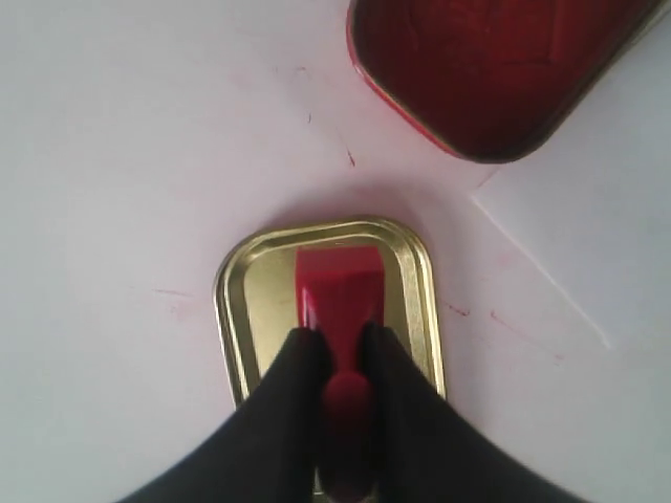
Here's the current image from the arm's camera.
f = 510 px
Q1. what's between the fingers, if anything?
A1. A red block-shaped object that looks like a stamp.

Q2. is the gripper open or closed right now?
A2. It's closed on something, with the dark fingers pinched in around it.

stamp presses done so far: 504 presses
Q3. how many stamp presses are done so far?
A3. 504 presses are done so far.

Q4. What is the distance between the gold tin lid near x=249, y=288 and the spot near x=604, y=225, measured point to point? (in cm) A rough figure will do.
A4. 15 centimetres.

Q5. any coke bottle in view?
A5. No, there's no coke bottle in view.

